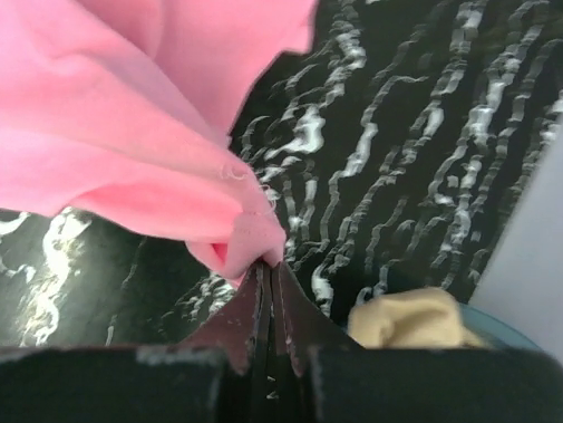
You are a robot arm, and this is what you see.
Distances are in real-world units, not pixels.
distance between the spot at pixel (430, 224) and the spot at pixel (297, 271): 15 centimeters
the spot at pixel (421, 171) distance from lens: 42 centimeters
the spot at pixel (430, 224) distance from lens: 44 centimeters
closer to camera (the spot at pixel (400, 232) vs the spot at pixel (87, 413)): the spot at pixel (87, 413)
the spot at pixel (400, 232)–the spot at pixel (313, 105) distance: 15 centimeters
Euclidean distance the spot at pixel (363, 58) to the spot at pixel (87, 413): 39 centimeters
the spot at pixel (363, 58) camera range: 38 centimeters
